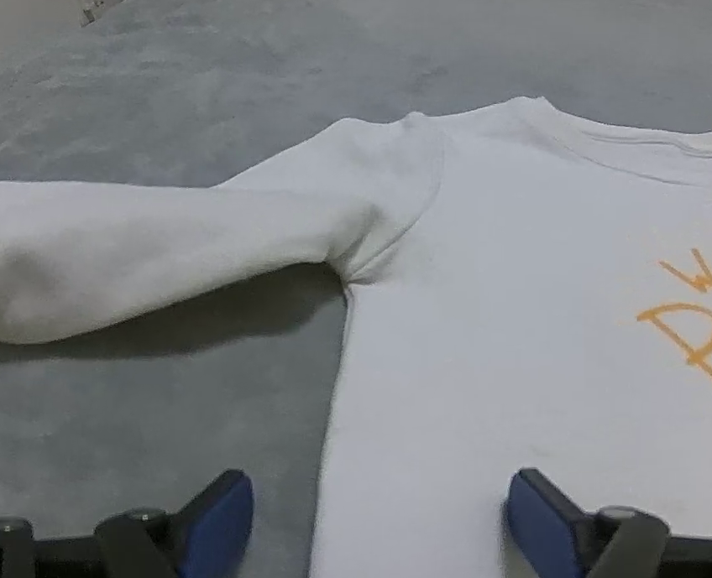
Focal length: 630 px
Depth estimate for the surface at <374, 289>, please. Answer in centimetres. Use a full sentence.
Measured from the camera, the surface at <374, 289> is 23.1cm away.

Depth estimate for the grey bed at <115, 112>, please. Answer in centimetres. Use a full sentence.
Measured from the camera, the grey bed at <115, 112> is 39.9cm away.

Depth estimate for the surface at <648, 558>, please. Answer in centimetres. Use a full sentence.
Measured from the camera, the surface at <648, 558> is 8.1cm away.

Depth estimate for the surface at <589, 495>, please. Answer in centimetres. Use a full sentence.
Measured from the camera, the surface at <589, 495> is 15.3cm away.

